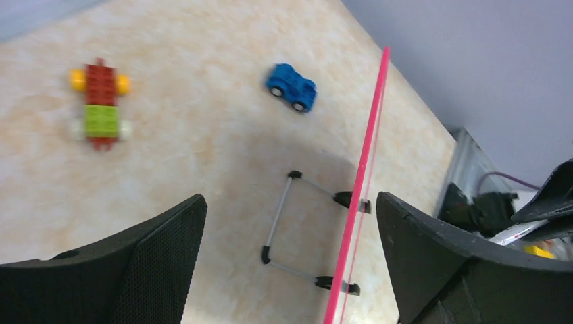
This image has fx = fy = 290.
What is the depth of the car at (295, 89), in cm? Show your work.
Real span ≈ 9.3 cm
Edges: (271, 73), (313, 101)
Span in the image = √((313 − 271)² + (101 − 73)²) = 50 px
Depth = focal length × real span / span in the image = 290 × 9.3 / 50 = 53.9 cm
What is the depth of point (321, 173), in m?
0.53
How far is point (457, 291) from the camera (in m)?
0.08
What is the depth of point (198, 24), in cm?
49.0
